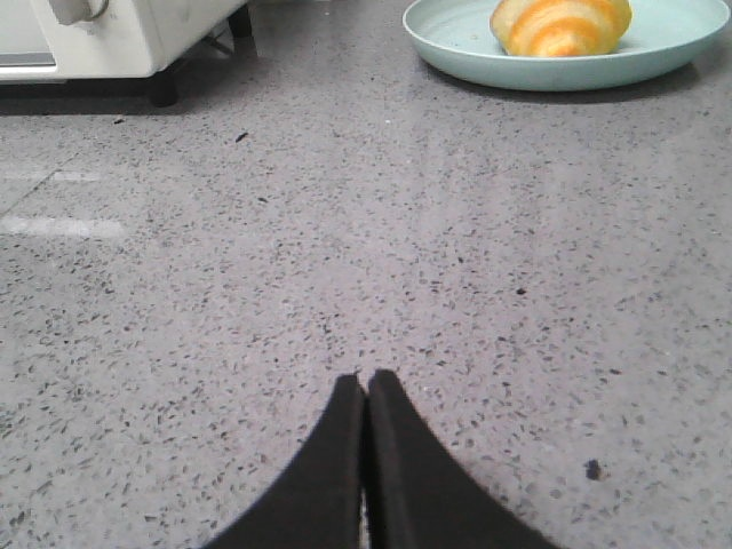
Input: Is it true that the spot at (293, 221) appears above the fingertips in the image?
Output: Yes.
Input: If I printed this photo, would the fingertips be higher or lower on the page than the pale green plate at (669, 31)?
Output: In the photo, the fingertips appear lower than the pale green plate at (669, 31).
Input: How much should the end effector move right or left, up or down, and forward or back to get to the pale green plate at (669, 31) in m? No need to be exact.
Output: Relative to the gripper's fingertips, the pale green plate at (669, 31) is positioned 0.20 m right, 0.08 m up and 0.30 m forward.
